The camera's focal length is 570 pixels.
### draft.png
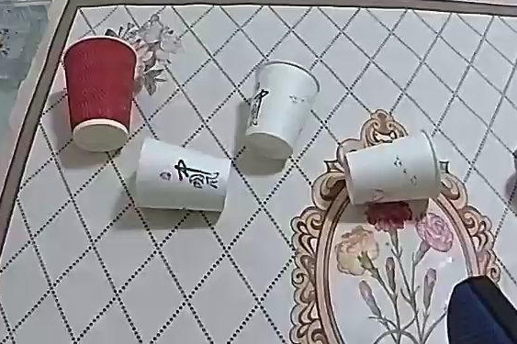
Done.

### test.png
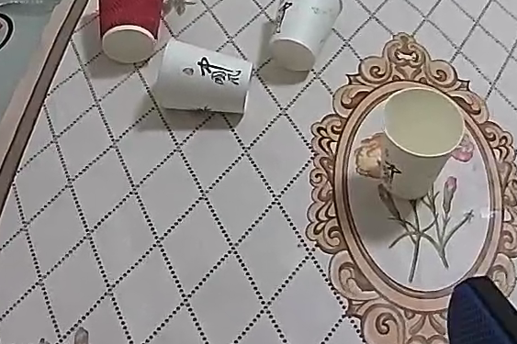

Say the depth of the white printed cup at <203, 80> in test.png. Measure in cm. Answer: 54.2
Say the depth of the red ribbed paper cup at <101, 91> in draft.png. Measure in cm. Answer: 59.5
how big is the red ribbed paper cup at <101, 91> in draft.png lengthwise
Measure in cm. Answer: 12.8
